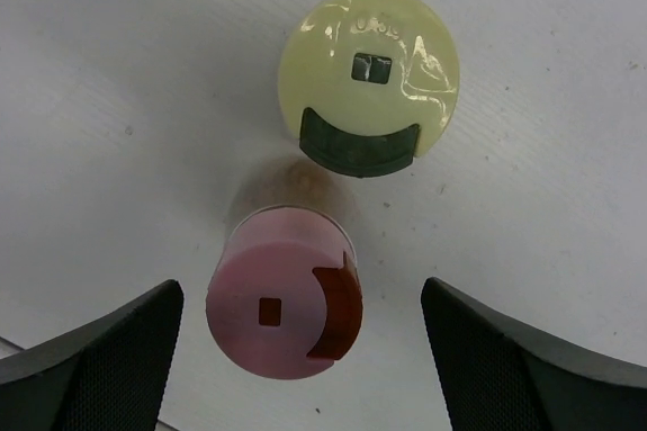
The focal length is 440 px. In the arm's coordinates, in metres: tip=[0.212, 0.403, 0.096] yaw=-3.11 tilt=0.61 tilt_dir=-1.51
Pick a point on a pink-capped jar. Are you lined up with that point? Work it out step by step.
Pink-capped jar: pixel (281, 310)
Going straight down, the gripper lands at: (303, 279)
Error right in the image ≈ -0.006 m
Error up in the image ≈ 0.000 m
Image right, in the arm's axes = (cos(yaw), sin(yaw)) = (cos(-3.11), sin(-3.11)) = (-1.000, -0.032)
Image up, in the arm's axes = (-sin(yaw), cos(yaw)) = (0.032, -1.000)
Move = error right × image right + error up × image up = -0.006 × (-1.000, -0.032) + 0.000 × (0.032, -1.000) = (0.006, 0.000) m
New position = tip + move = (0.212, 0.403) + (0.006, 0.000) = (0.218, 0.403) m
Length of the move = √(0.006² + 0.000²) = 0.006 m
Lined up (within 0.02 m)? 0.006 < 0.02, so yes
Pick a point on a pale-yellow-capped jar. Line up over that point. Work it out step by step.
Pale-yellow-capped jar: pixel (371, 78)
Going straight down, the gripper lands at: (303, 279)
Error right in the image ≈ 0.017 m
Error up in the image ≈ 0.063 m
Image right, in the arm's axes = (cos(yaw), sin(yaw)) = (cos(-3.11), sin(-3.11)) = (-1.000, -0.032)
Image up, in the arm's axes = (-sin(yaw), cos(yaw)) = (0.032, -1.000)
Move = error right × image right + error up × image up = 0.017 × (-1.000, -0.032) + 0.063 × (0.032, -1.000) = (-0.015, -0.064) m
New position = tip + move = (0.212, 0.403) + (-0.015, -0.064) = (0.197, 0.339) m
Length of the move = √((-0.015)² + (-0.064)²) = 0.066 m
Lined up to begin with (within 0.02 m)? 0.066 ≥ 0.02, so no
